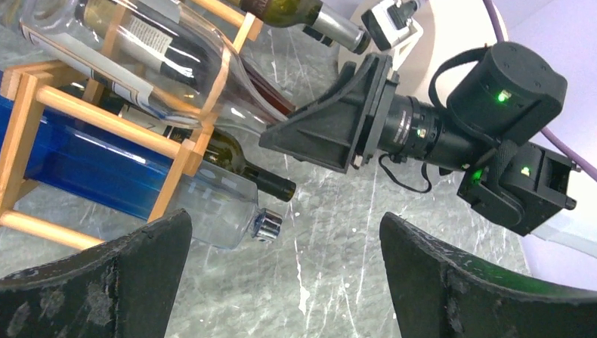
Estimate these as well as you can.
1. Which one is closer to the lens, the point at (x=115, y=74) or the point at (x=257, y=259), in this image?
point at (x=115, y=74)
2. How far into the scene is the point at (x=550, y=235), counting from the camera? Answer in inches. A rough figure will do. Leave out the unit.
12
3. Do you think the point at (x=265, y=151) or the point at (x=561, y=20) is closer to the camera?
point at (x=265, y=151)
